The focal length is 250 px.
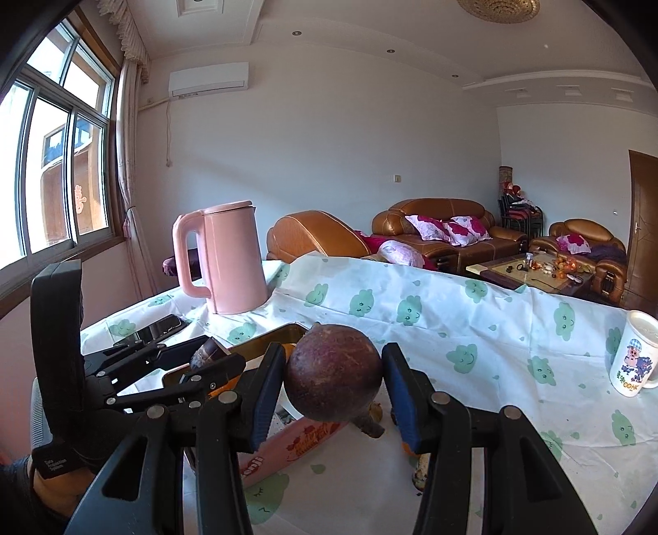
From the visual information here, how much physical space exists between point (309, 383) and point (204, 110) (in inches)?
107.79

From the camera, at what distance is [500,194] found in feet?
11.368

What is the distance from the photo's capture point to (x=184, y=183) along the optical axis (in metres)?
1.971

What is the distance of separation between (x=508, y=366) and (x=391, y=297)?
0.800ft

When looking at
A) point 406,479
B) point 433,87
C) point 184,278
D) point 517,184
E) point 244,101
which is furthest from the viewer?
point 517,184

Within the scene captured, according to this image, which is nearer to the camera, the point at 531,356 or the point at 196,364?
the point at 196,364

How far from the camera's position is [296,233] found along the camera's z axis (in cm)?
154.9

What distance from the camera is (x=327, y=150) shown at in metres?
2.430

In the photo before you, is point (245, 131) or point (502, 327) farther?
point (245, 131)

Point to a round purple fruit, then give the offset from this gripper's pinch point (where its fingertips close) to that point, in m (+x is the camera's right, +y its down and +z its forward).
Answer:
(334, 378), offset (0.000, 0.001, -0.034)

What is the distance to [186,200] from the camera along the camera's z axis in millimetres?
2033

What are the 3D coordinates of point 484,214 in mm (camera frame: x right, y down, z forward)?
(2252, -1023, 3156)

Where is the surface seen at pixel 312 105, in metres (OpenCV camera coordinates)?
(-0.209, -1.902, 2.208)

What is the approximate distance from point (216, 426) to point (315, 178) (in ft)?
8.795

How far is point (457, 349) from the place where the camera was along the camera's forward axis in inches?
12.96

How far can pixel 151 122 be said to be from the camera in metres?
1.599

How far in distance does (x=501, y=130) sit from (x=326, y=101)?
3.466m

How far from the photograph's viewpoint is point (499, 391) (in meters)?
0.233
